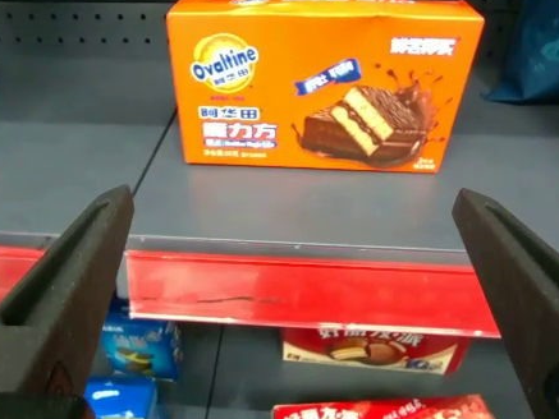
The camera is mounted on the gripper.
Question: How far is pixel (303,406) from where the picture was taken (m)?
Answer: roughly 0.486 m

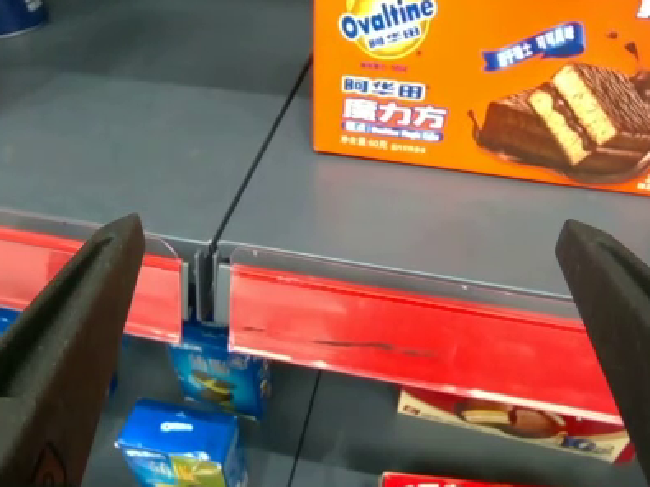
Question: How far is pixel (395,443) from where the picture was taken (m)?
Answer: roughly 0.608 m

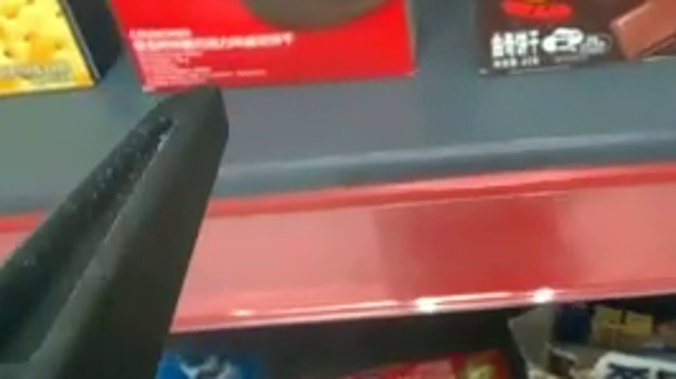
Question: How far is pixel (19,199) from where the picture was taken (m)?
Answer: roughly 0.295 m

